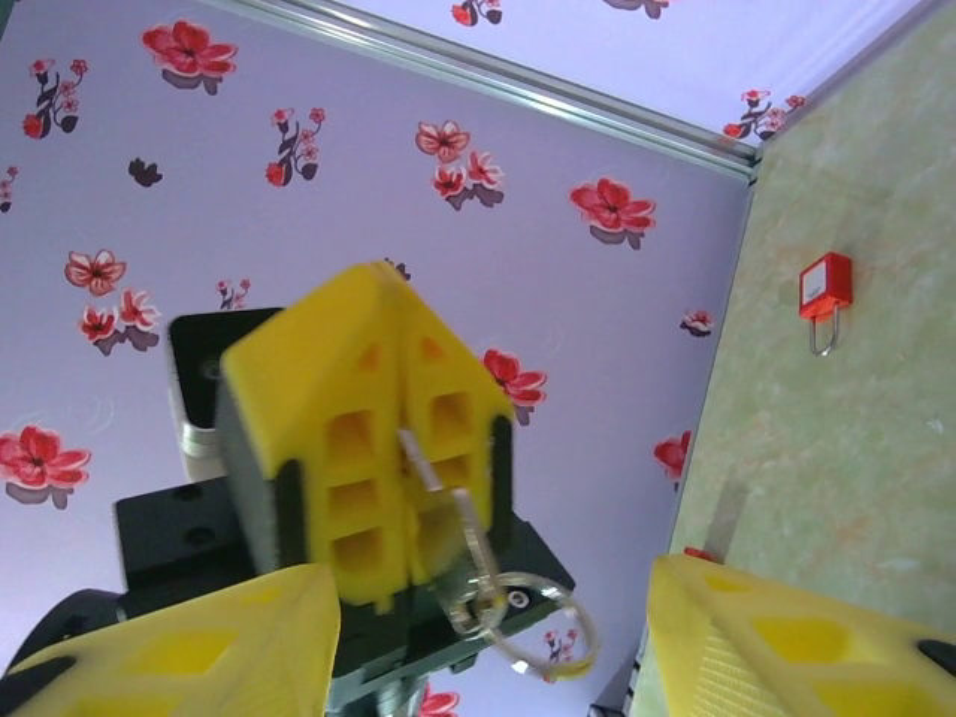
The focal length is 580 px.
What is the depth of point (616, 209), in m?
0.774
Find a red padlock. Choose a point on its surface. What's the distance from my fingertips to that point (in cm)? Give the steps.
Where the fingertips would meet: at (493, 587), depth ≈ 9.3 cm
Red padlock: at (828, 277), depth ≈ 46.9 cm
Forward = object depth - fingertip depth = 46.9 - 9.3 = 37.6 cm
Right of the fingertips ≈ 28.0 cm
Down from the fingertips ≈ -10.4 cm
Distance = sqrt(forward^2 + right^2 + down^2) = sqrt(37.6^2 + 28.0^2 + (-10.4)^2) = 48.0 cm
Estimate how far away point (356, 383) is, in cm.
10.1
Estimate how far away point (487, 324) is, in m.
0.743
